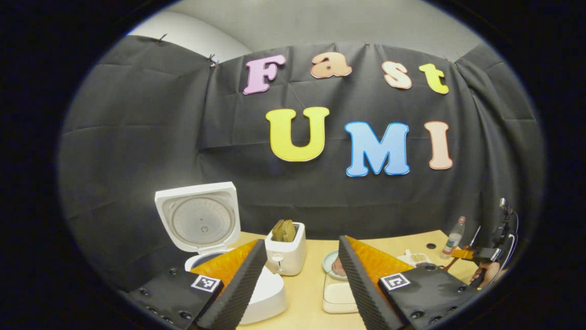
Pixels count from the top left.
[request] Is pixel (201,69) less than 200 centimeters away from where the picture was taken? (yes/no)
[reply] yes
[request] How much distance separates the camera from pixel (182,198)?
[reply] 37.5 centimeters
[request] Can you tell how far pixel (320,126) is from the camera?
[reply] 85.1 centimeters
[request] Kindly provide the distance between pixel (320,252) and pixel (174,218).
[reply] 66.4 centimeters
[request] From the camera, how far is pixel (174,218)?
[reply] 37.0 centimeters
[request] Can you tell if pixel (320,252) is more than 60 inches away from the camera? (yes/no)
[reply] no
